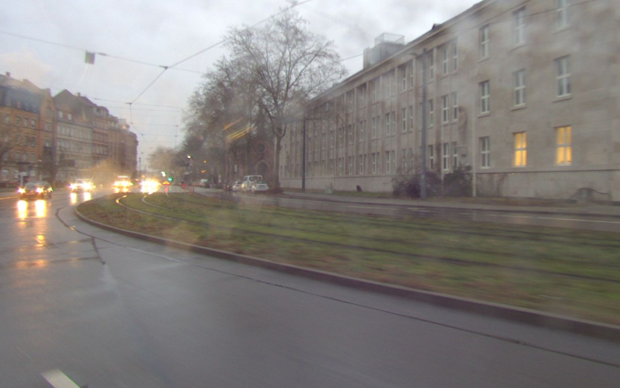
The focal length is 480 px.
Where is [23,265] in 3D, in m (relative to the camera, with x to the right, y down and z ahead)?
(-5.14, 1.22, 9.18)

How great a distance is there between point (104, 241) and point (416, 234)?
306 inches

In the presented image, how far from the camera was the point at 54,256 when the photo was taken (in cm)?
987

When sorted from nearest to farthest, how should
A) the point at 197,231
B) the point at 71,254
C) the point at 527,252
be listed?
the point at 527,252
the point at 71,254
the point at 197,231

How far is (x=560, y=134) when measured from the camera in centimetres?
2381

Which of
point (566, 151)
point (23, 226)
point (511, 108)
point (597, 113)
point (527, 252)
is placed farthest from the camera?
point (511, 108)

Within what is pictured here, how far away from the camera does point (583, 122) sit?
72.2ft

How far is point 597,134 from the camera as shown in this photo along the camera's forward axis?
69.7 ft

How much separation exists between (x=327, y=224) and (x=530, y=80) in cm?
1730

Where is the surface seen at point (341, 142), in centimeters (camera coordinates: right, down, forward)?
(384, -606, 5707)

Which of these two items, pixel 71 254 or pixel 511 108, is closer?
pixel 71 254

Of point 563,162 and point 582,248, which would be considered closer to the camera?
point 582,248

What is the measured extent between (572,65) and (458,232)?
611 inches

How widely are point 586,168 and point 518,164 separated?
547 centimetres

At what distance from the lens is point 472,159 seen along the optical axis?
101 ft

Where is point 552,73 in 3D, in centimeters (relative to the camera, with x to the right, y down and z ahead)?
(1281, -613, 2377)

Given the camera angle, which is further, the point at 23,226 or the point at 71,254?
the point at 23,226

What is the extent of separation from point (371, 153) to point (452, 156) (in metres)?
14.7

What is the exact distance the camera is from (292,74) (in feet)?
153

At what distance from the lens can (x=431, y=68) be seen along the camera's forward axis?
36.5 metres

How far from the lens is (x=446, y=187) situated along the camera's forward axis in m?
28.4

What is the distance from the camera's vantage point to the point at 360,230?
13136 mm

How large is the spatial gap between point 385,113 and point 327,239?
1384 inches
